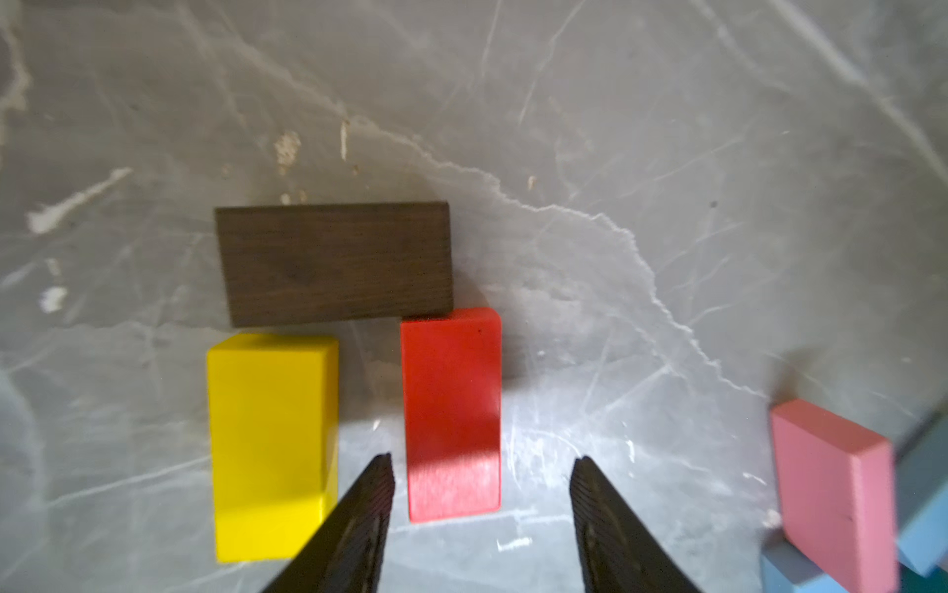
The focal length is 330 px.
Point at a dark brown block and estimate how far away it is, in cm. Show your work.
Position in the image: (331, 262)
Edge pixels: (223, 268), (450, 256)
Size in the image = √((450 - 223)² + (268 - 256)²) = 227 px
Physical size ≈ 5.9 cm
Depth = focal length · physical size / size in the image = 330 · 5.9 / 227 = 8.6 cm
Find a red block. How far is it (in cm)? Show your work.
Position in the image: (449, 349)
Edge pixels: (450, 315), (459, 516)
Size in the image = √((459 - 450)² + (516 - 315)²) = 201 px
Physical size ≈ 6.1 cm
Depth = focal length · physical size / size in the image = 330 · 6.1 / 201 = 10.0 cm
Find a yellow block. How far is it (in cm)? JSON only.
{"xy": [271, 375], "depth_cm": 9.0}
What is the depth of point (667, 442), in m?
0.131
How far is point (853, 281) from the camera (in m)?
0.134
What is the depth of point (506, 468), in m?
0.122
